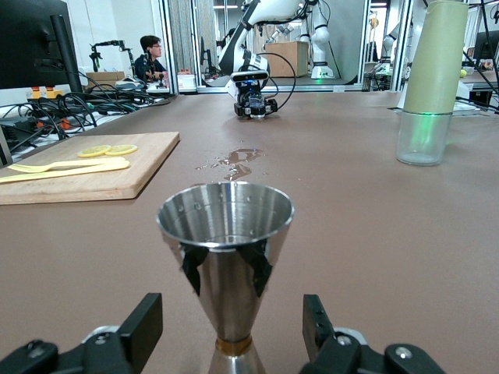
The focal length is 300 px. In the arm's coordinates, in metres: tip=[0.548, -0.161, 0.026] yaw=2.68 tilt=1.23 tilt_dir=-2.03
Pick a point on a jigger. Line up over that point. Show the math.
Jigger: pixel (226, 265)
Spot straight below the gripper: (238, 355)
Error right in the picture ≈ 0.005 m (measured in the arm's xy plane; from this camera angle, the point appears left of the landing spot)
Error up in the picture ≈ -0.046 m (measured in the arm's xy plane; from this camera angle, the point appears above the landing spot)
Picture right, in the arm's axes = (cos(yaw), sin(yaw)) = (cos(2.68), sin(2.68)) = (-0.895, 0.445)
Picture up, in the arm's axes = (-sin(yaw), cos(yaw)) = (-0.445, -0.895)
Move = error right * picture right + error up * picture up = 0.005 * (-0.895, 0.445) + (-0.046) * (-0.445, -0.895) = (0.016, 0.043) m
Target = tip + move = (0.548, -0.161) + (0.016, 0.043) = (0.564, -0.118) m
Distance to move = sqrt(0.016^2 + 0.043^2) = 0.046 m
Already lined up (within 0.02 m)? 0.046 >= 0.02, so no
